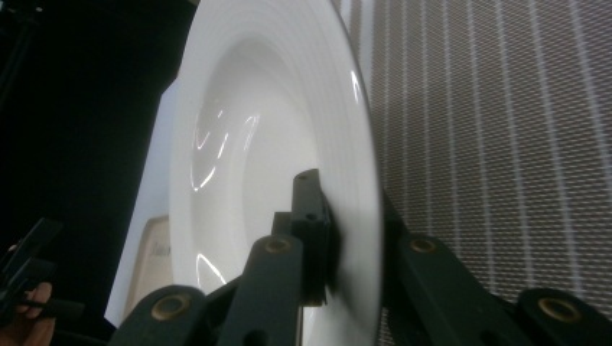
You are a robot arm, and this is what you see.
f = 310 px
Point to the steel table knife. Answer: I don't see any steel table knife in this image.
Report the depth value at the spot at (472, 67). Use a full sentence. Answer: The spot at (472, 67) is at a depth of 6.0 inches.
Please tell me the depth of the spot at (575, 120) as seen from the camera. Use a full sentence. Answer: Relative to the camera, the spot at (575, 120) sits at a depth of 4.6 inches.
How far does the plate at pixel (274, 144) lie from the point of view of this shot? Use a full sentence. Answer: The camera sees the plate at pixel (274, 144) at a depth of 7.0 inches.
